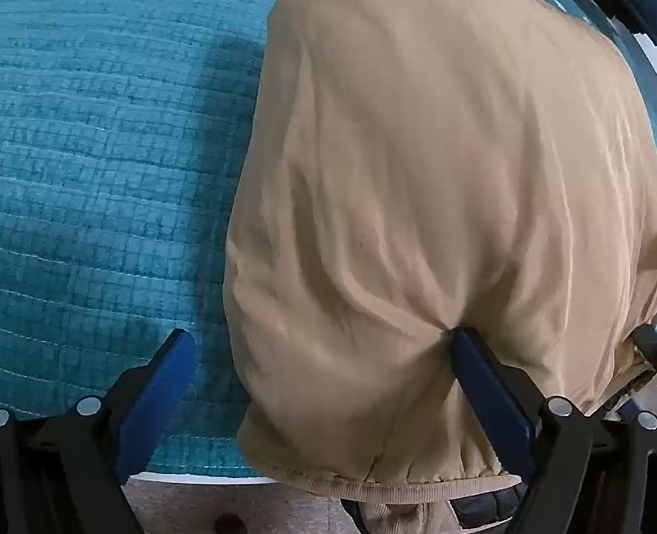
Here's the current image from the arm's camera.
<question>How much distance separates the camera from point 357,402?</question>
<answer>10.7 cm</answer>
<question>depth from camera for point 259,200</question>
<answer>10.8 cm</answer>
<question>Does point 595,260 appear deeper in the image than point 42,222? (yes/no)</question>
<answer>no</answer>
